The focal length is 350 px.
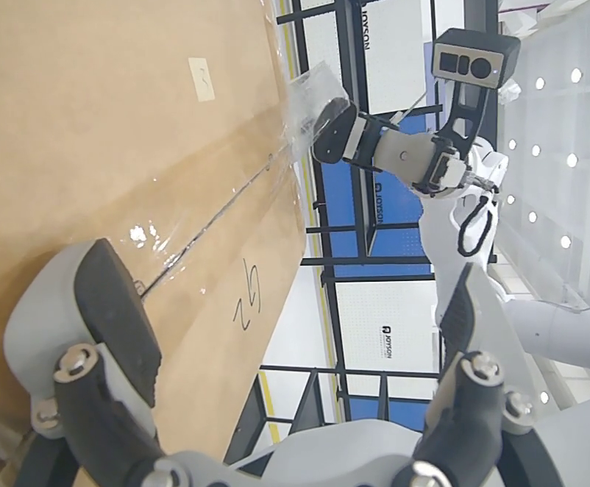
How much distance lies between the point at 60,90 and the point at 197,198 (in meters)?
0.079

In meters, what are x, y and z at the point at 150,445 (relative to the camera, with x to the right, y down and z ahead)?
(-0.028, 0.039, 0.066)

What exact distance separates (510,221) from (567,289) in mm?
1303

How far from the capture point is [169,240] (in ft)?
0.493

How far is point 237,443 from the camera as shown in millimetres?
1680

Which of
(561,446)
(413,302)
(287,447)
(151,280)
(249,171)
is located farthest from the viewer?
(413,302)

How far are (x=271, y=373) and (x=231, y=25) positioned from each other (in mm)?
2265

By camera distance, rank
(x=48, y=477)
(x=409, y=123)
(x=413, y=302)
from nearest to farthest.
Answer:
(x=48, y=477) → (x=409, y=123) → (x=413, y=302)

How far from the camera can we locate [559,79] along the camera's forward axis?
4.587 metres

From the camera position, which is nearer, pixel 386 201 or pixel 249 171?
pixel 249 171

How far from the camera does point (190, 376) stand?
0.160 meters

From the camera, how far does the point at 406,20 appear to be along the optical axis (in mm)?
2717

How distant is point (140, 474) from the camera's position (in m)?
0.059

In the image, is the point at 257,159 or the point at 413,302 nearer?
the point at 257,159

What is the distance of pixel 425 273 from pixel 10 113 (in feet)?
11.248

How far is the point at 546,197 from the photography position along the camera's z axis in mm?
4892

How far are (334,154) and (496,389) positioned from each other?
0.942 feet

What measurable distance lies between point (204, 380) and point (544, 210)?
6000mm

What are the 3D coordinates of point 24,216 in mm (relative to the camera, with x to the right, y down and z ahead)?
(-70, -7, 89)

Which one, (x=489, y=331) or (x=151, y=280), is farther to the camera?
(x=151, y=280)

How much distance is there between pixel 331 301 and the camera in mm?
3618

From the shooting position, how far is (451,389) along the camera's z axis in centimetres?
7.5

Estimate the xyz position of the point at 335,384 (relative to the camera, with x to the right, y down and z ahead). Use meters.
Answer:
(0.438, 1.513, 3.734)
